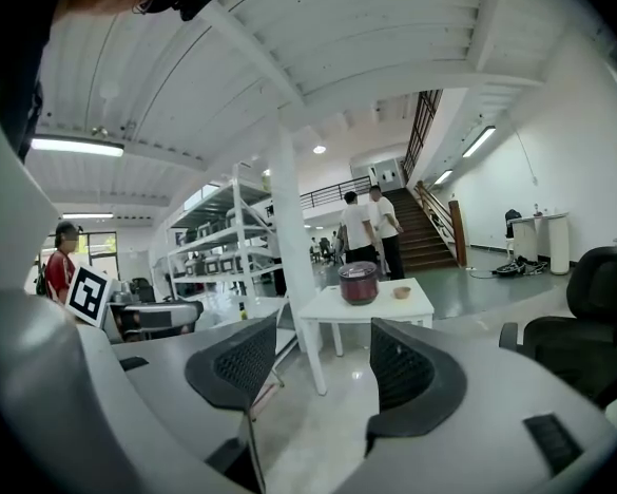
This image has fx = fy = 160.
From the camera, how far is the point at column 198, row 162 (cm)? 219.3 cm
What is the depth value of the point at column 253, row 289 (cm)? 130.2 cm
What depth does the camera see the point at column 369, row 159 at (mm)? 6549 mm
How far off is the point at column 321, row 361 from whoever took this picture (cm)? 143.0 cm
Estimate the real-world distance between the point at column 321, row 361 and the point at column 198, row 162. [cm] 332.2 cm
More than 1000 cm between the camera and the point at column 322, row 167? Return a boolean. false
